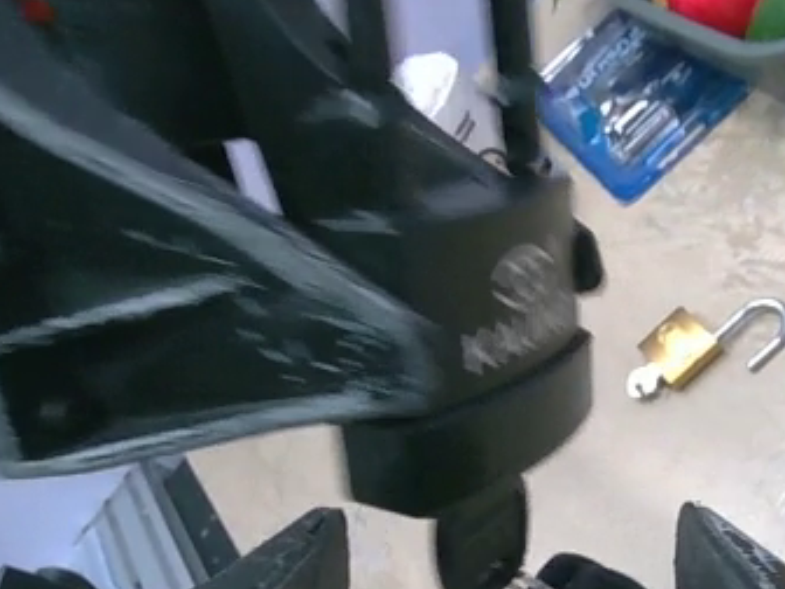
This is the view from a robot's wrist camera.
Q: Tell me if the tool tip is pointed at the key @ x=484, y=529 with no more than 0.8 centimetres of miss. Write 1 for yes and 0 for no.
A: 0
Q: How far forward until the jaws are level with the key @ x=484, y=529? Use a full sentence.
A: The fingertips would draw level with the key @ x=484, y=529 after a forward move of 1.1 centimetres.
